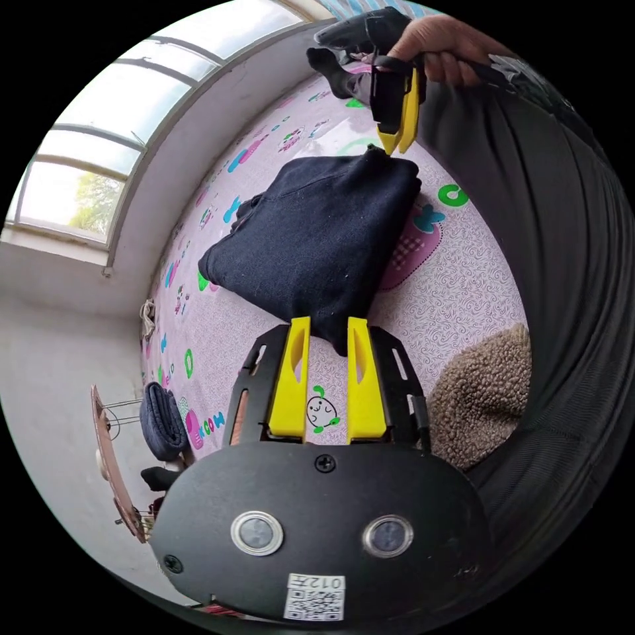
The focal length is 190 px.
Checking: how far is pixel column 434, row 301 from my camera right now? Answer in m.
0.177 meters
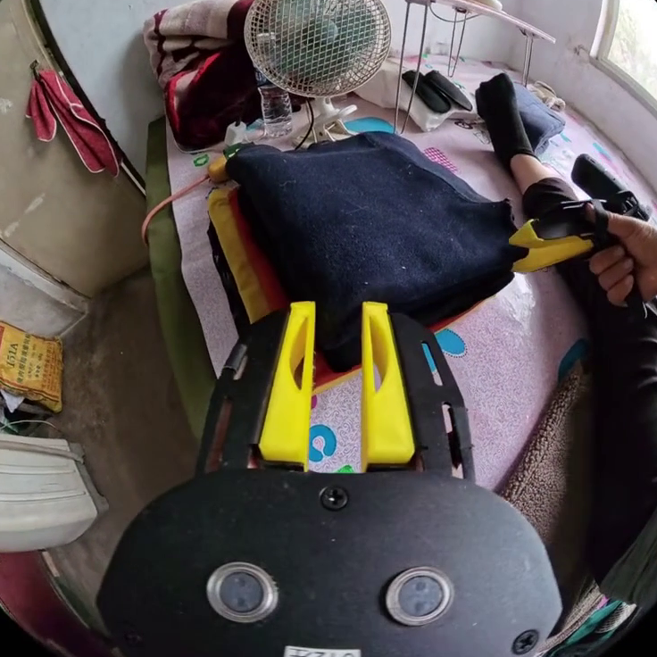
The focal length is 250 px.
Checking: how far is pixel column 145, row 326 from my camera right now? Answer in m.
1.257 meters
